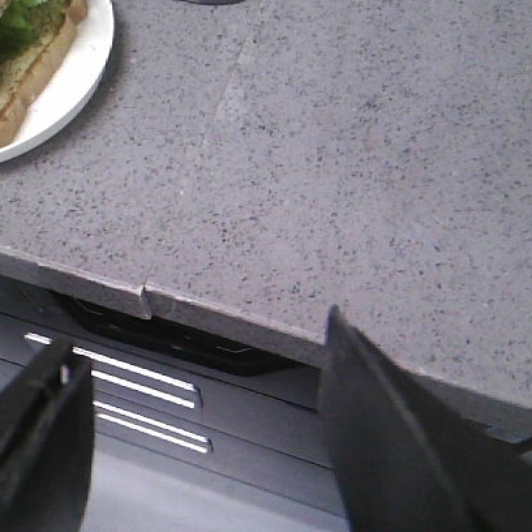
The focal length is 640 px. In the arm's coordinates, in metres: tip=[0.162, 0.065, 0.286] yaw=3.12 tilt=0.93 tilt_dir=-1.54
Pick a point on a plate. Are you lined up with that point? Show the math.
Plate: at (69, 71)
Going straight down, the gripper lands at: (241, 513)
Offset right in the picture ≈ -0.088 m
Offset up in the picture ≈ 0.241 m
Picture right, in the arm's axes = (cos(yaw), sin(yaw)) = (cos(3.12), sin(3.12)) = (-1.000, 0.022)
Picture up, in the arm's axes = (-sin(yaw), cos(yaw)) = (-0.022, -1.000)
Move = offset right × picture right + offset up × picture up = -0.088 × (-1.000, 0.022) + 0.241 × (-0.022, -1.000) = (0.083, -0.243) m
Goal = tip + move = (0.162, 0.065) + (0.083, -0.243) = (0.245, -0.178) m
Distance to move = √(0.083² + (-0.243)²) = 0.257 m
Lined up (within 0.02 m)? 0.257 ≥ 0.02, so no
